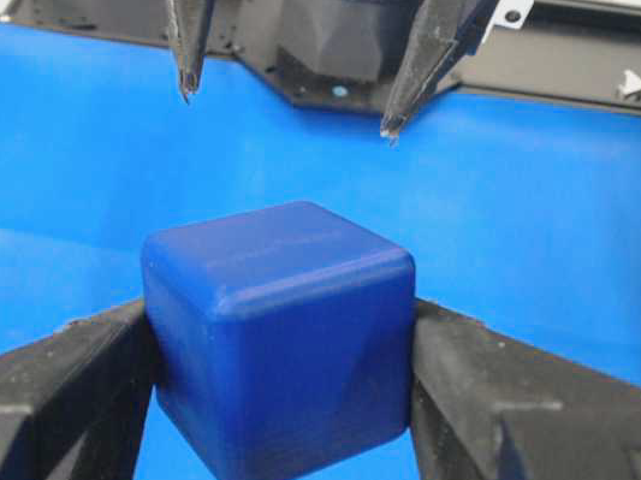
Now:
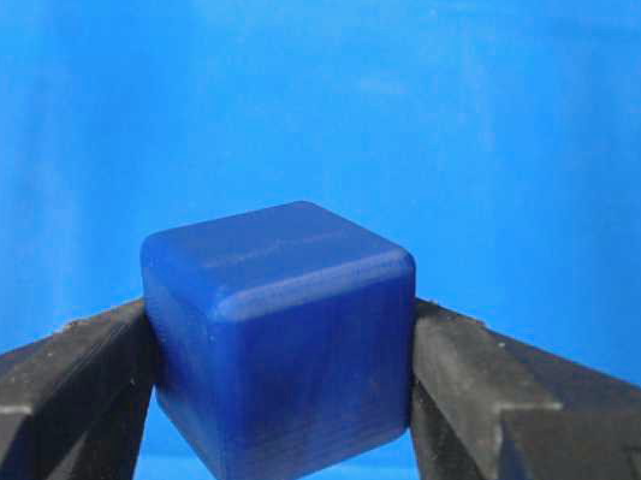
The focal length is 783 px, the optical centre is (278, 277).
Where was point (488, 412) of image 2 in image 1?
on the gripper
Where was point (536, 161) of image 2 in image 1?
hidden
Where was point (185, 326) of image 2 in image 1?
moved
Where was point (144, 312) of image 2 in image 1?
on the gripper
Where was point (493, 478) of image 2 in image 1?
on the gripper
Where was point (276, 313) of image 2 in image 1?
moved
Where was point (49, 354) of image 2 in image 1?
on the gripper
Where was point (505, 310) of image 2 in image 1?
out of view
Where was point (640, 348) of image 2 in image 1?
out of view
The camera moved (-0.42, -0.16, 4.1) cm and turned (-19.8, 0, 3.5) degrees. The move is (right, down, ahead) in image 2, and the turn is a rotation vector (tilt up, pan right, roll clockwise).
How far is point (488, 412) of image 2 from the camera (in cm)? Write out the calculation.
In image 1: it moves with the camera, so can't triangulate
Depth by eye ≈ 9.6 cm
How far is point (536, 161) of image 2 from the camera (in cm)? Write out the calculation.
In image 1: hidden, so can't triangulate
Depth by eye ≈ 44.1 cm
